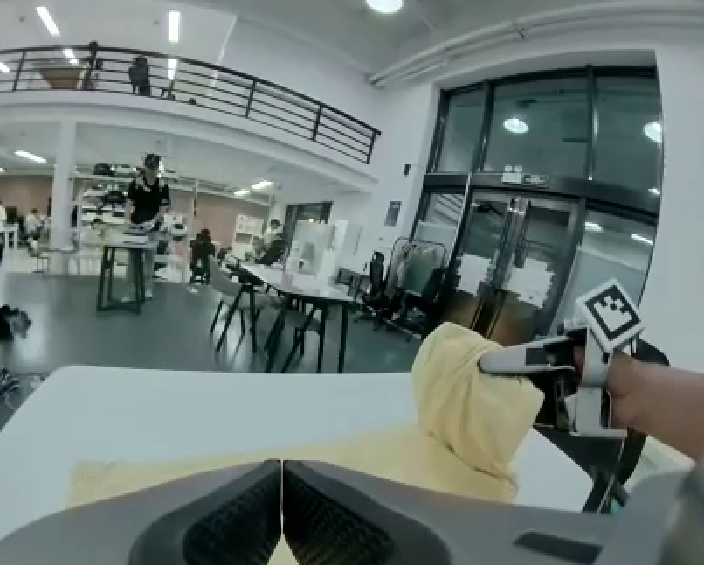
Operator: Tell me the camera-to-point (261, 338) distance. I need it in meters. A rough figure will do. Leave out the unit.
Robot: 2.6
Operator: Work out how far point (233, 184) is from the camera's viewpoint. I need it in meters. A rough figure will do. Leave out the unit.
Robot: 5.8
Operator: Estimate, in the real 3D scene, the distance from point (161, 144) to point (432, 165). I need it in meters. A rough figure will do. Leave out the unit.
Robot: 5.1
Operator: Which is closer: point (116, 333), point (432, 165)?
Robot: point (116, 333)
